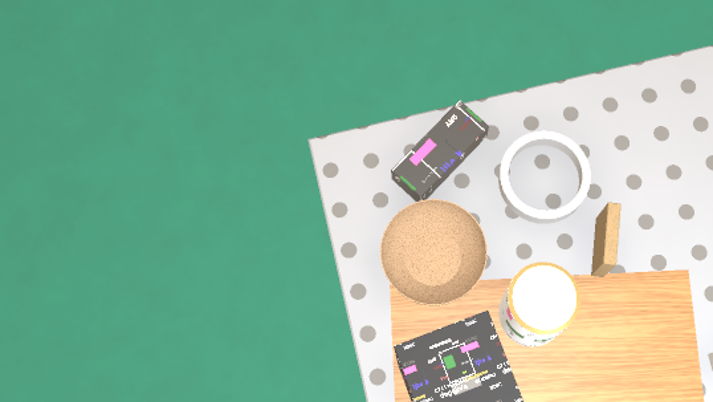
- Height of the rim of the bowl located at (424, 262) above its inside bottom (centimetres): 3.7
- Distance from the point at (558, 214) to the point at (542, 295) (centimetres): 14.0
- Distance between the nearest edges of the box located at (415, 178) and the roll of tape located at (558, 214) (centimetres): 2.8
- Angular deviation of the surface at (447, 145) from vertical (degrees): 90
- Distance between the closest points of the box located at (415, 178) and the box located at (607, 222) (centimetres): 14.2
